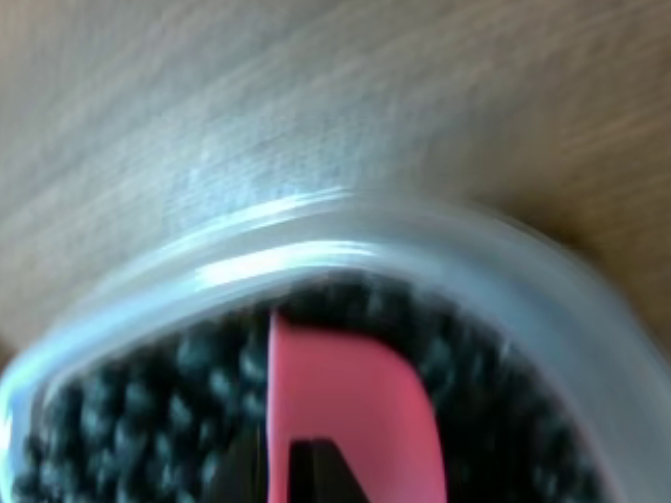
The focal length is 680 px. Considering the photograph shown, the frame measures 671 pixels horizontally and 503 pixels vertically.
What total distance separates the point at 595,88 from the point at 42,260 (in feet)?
0.708

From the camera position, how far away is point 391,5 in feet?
0.525

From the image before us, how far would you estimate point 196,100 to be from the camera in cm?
20.1

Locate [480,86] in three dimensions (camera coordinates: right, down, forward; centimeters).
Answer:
(3.3, -3.7, 15.3)

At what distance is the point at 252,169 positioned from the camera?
0.640 feet

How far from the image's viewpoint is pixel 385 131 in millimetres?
169

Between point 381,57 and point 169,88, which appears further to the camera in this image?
point 169,88

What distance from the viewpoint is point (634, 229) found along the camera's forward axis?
144 mm

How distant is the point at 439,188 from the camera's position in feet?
0.541

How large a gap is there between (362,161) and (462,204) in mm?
29

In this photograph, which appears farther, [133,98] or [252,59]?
[133,98]

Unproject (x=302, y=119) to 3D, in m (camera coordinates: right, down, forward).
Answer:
(-0.009, -0.036, 0.182)

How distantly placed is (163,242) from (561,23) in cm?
14.1

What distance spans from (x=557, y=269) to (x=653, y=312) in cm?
2.1

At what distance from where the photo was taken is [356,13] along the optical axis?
16.5cm

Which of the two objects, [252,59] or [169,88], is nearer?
[252,59]

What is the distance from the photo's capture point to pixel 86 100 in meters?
0.228

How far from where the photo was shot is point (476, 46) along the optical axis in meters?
0.152

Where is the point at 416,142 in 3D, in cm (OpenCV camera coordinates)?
(2.0, -2.7, 16.5)

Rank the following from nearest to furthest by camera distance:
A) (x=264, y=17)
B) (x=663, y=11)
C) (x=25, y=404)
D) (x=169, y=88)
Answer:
(x=663, y=11) < (x=25, y=404) < (x=264, y=17) < (x=169, y=88)

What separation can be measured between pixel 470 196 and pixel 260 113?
6.5 cm

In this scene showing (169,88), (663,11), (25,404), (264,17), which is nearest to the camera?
(663,11)

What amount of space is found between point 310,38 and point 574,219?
0.080m
